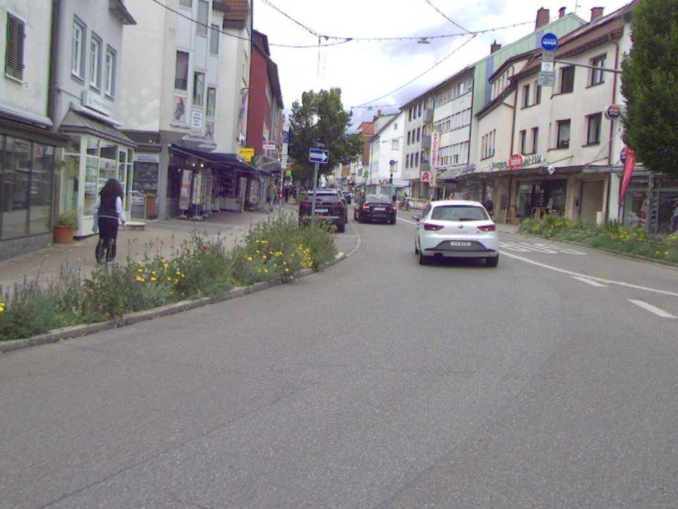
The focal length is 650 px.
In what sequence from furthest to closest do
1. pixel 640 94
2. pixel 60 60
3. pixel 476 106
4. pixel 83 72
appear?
pixel 476 106 > pixel 640 94 > pixel 83 72 > pixel 60 60

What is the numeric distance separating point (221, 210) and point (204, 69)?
6024 millimetres

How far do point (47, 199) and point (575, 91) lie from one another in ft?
95.0

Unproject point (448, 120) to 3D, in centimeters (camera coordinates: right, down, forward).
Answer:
(983, -1177, 6019)

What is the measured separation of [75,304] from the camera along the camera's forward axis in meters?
7.41

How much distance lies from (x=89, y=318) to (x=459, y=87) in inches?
2108

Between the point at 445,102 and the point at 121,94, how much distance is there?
42.9m

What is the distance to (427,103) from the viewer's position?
66.8 meters

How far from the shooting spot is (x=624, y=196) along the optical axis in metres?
31.8

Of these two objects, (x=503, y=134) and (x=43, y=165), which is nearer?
(x=43, y=165)

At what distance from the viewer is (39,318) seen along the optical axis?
22.0 ft

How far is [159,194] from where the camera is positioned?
24.1m

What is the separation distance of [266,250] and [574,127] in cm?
2827

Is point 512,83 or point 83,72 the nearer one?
point 83,72

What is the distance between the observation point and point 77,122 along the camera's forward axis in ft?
48.9

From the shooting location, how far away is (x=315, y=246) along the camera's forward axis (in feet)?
44.8

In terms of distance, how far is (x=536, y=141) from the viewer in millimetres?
40092

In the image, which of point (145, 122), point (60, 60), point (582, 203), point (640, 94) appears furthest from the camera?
point (582, 203)

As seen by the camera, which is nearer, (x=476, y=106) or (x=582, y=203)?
(x=582, y=203)

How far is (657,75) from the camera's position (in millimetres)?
18377

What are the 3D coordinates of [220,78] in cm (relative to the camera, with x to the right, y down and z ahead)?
(-656, -934, 3506)

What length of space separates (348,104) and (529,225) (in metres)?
37.2

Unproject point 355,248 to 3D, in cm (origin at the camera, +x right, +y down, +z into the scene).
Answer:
(39, -16, 1697)
